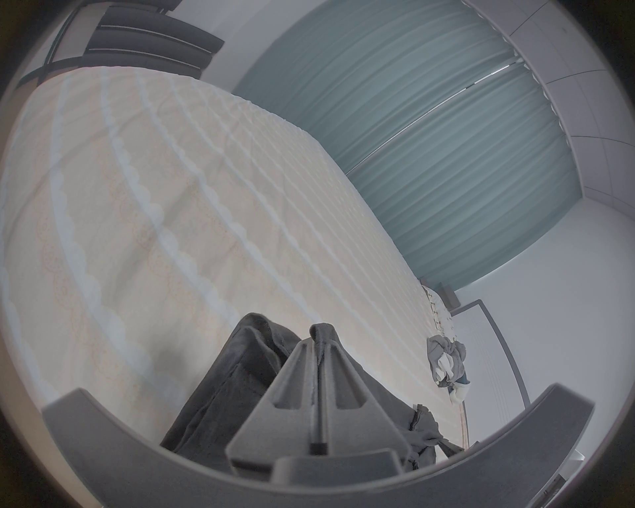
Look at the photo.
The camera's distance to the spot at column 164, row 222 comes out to twelve centimetres.
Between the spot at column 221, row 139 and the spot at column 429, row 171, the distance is one hundred sixty centimetres.
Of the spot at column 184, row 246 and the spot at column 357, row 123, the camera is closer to the spot at column 184, row 246.
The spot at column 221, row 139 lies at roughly twenty-five centimetres from the camera.
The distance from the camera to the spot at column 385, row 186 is one hundred forty-two centimetres.
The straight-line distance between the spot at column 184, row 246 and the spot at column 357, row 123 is one hundred sixty-seven centimetres.
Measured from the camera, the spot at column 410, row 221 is one hundred forty-seven centimetres away.
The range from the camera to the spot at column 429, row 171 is one hundred twenty-four centimetres.
